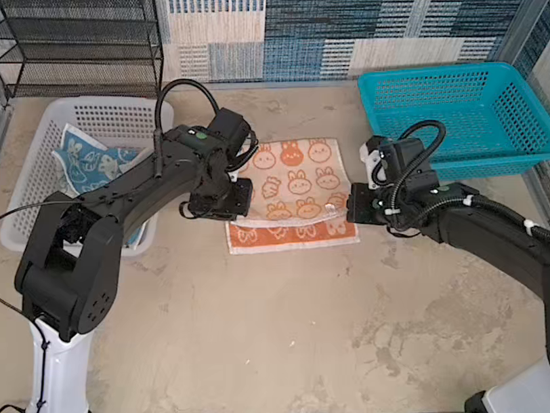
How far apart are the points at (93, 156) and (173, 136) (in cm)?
44.3
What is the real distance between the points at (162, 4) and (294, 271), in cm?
61.1
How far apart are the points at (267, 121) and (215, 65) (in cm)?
18.9
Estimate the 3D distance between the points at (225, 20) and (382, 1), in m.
0.341
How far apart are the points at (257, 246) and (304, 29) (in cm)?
50.0
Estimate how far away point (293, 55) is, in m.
1.213
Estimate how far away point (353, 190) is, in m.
0.833
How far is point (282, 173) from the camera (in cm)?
106.3
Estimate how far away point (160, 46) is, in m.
1.131
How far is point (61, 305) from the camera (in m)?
0.517
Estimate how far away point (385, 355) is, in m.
0.841
